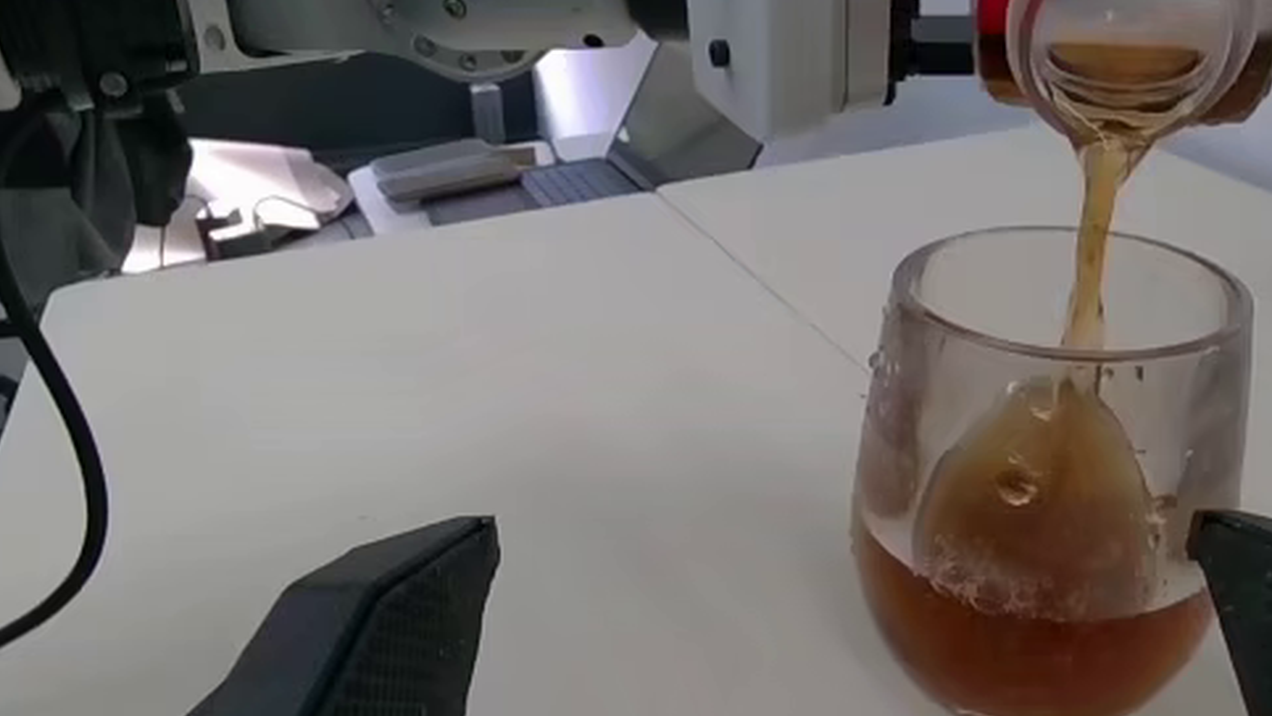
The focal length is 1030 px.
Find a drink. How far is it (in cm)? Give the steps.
Location: (1036, 638)
Opposite edges: (875, 623), (1173, 677)
Apparent span = √((1173 − 875)² + (677 − 623)²) = 303 px
Real span ≈ 5.4 cm
Distance = focal length × real span ÷ apparent span = 1030 × 5.4 ÷ 303 = 18.4 cm
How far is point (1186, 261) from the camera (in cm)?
18.1
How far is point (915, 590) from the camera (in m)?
0.18
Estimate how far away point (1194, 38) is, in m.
0.16
